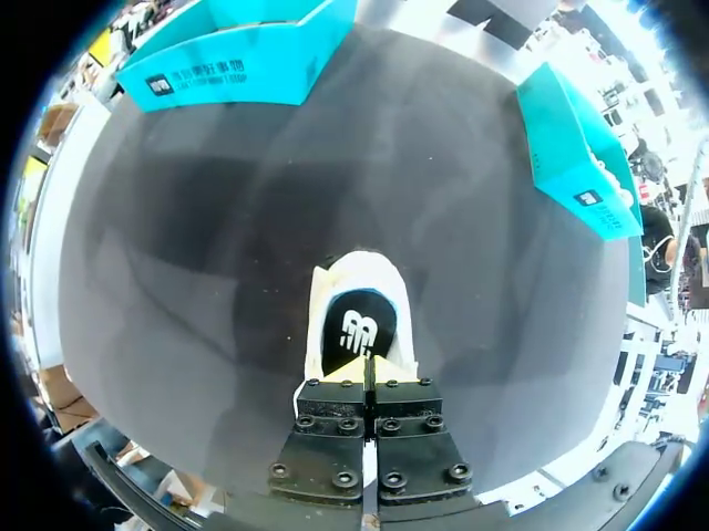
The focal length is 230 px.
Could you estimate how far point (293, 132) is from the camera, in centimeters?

Around 25.7 centimeters.

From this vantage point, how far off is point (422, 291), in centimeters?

Around 27.8 centimeters.

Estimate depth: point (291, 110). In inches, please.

Somewhere near 10.2 inches.

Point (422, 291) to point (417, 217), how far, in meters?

They're about 0.092 meters apart.

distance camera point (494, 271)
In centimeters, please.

29.9 centimeters.

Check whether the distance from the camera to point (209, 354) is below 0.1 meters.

no

